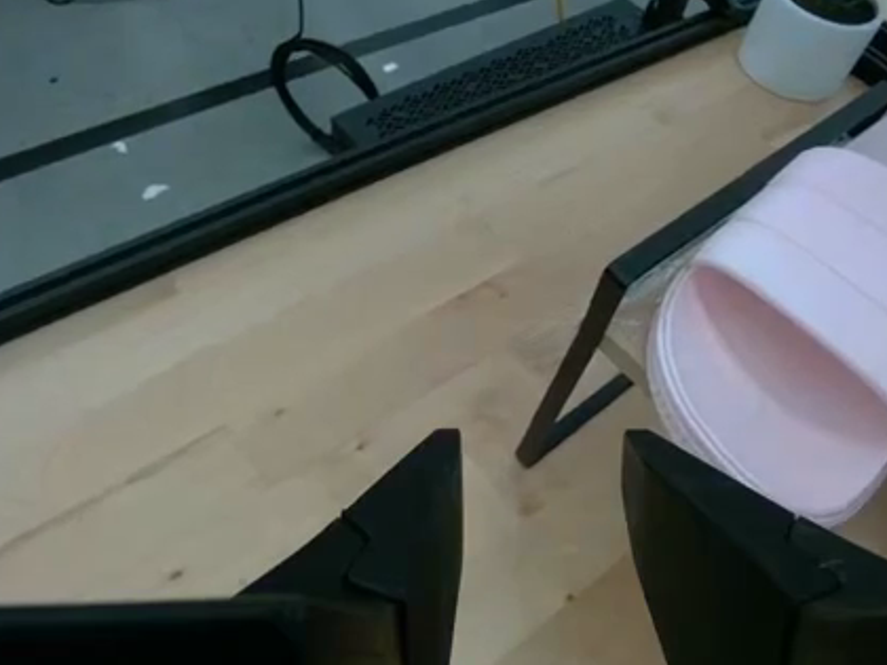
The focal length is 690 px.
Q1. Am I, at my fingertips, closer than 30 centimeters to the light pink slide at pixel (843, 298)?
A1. yes

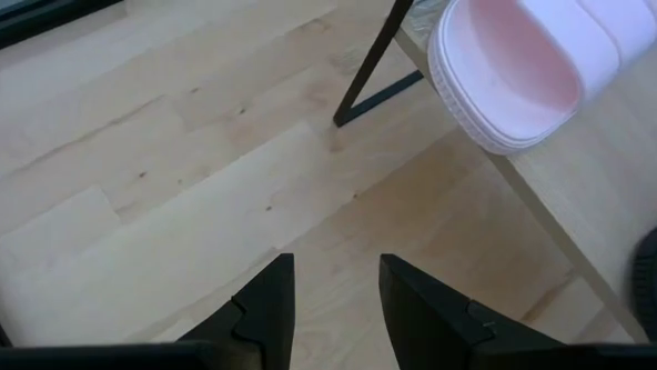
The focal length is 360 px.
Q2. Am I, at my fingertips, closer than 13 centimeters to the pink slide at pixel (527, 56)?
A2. no

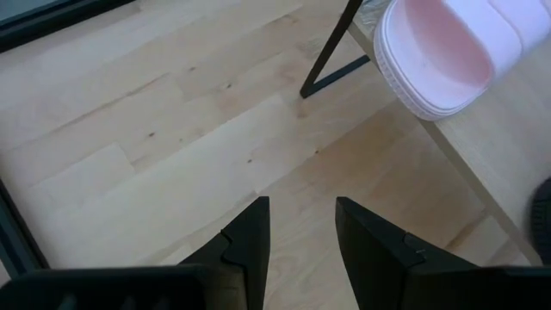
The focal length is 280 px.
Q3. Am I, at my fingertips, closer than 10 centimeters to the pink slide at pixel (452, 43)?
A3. no

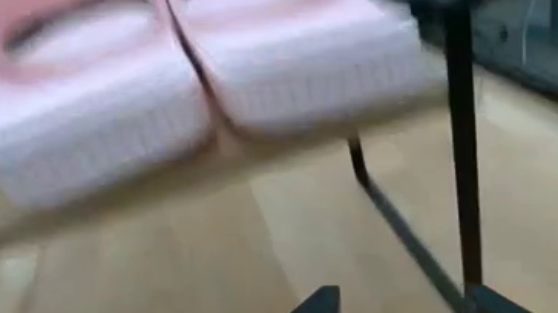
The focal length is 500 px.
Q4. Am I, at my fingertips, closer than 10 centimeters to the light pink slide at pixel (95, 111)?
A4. no

